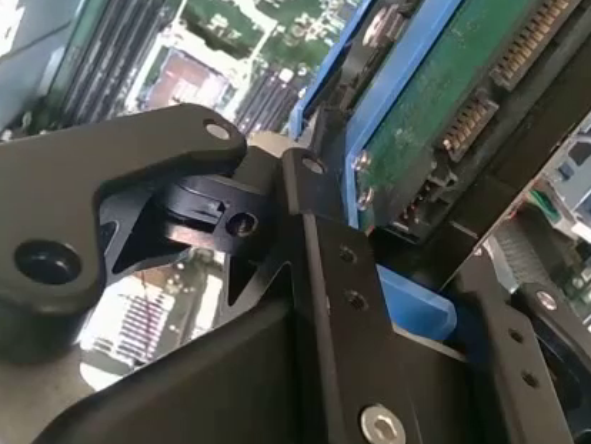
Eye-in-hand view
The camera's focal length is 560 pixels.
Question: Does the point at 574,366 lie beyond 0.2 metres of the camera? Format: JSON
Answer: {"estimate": false}

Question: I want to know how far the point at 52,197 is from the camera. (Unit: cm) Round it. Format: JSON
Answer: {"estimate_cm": 7}

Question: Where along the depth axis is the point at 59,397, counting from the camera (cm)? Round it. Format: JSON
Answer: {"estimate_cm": 7}

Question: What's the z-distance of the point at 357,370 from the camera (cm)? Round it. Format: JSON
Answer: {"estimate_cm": 7}

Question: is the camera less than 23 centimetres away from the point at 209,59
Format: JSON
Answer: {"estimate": false}

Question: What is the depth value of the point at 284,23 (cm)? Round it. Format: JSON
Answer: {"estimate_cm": 42}

